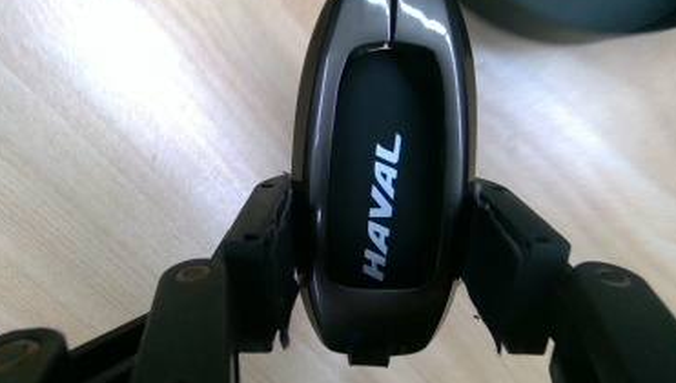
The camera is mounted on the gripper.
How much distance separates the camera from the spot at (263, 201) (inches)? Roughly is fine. 3 inches
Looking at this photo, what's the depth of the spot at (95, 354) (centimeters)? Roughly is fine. 6 centimeters
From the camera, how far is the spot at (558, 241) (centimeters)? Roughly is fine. 7 centimeters
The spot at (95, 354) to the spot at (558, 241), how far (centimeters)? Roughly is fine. 8 centimeters
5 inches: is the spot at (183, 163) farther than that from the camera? Yep
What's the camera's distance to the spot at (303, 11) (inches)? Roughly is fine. 6 inches
